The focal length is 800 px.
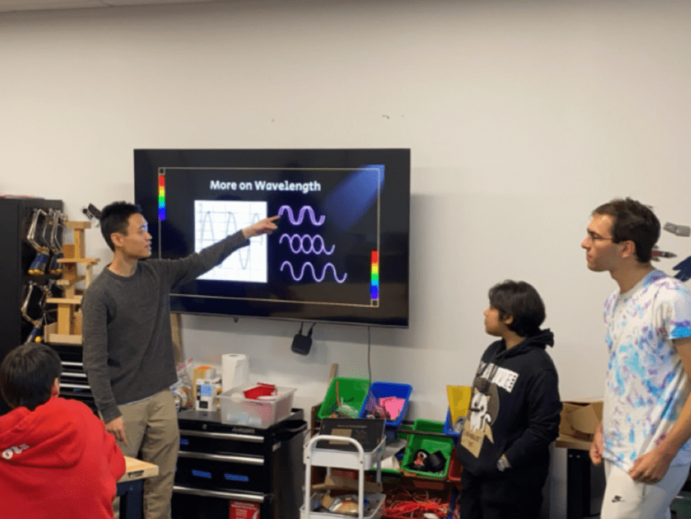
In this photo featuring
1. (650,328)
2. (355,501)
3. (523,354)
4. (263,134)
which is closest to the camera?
(650,328)

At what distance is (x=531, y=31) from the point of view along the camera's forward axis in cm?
383

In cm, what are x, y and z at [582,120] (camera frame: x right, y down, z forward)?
(113, -66, 376)

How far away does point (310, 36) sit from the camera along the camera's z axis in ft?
13.8

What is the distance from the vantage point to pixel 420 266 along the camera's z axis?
4045 millimetres

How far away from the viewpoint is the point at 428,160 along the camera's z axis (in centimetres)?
400

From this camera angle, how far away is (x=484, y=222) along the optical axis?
3934 millimetres

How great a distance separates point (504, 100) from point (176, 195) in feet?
5.80

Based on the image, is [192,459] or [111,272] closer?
[111,272]

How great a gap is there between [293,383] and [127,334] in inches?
48.0

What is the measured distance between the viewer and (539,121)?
3.83m

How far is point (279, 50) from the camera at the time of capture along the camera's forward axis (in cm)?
425

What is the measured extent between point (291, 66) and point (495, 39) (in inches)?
42.7

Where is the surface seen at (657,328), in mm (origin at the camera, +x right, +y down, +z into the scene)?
(886, 196, 2233)

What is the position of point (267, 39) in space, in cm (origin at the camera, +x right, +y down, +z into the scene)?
(-41, -117, 426)

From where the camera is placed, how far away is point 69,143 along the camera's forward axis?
4.66 m

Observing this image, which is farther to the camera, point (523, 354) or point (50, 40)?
point (50, 40)

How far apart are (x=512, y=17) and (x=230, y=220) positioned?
5.72ft

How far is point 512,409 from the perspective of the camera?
286 cm

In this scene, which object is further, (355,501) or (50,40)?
(50,40)

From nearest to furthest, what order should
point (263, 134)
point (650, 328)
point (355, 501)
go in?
point (650, 328), point (355, 501), point (263, 134)

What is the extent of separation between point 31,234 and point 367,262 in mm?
1866

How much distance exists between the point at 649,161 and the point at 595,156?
0.24 m
